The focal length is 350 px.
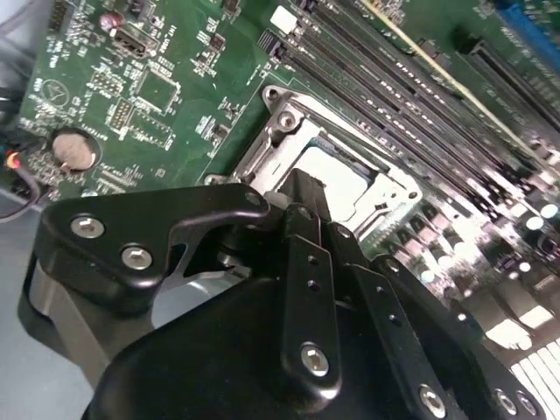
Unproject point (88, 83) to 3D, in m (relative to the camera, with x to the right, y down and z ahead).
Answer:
(-0.090, -0.059, 0.163)

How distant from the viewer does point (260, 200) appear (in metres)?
0.113

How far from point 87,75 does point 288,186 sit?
10.9cm

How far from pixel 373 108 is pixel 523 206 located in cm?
9.4

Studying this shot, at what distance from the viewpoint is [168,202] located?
0.090 meters

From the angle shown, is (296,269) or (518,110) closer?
(296,269)

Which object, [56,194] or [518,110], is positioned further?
[56,194]

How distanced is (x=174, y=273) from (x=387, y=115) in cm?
12.8

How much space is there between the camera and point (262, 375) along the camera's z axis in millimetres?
63

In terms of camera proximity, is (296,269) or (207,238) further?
(207,238)

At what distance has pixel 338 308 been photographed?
9.0cm

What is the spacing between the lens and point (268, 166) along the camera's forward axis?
7.01 inches

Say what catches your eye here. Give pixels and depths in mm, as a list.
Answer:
- cpu (337, 171): 179 mm

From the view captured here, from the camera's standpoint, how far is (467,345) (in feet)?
0.299

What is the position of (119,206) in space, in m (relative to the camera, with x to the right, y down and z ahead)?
(-0.037, 0.000, 0.080)

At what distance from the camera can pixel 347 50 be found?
15.4cm

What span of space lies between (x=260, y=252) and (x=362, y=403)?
57 mm

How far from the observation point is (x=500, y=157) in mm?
181
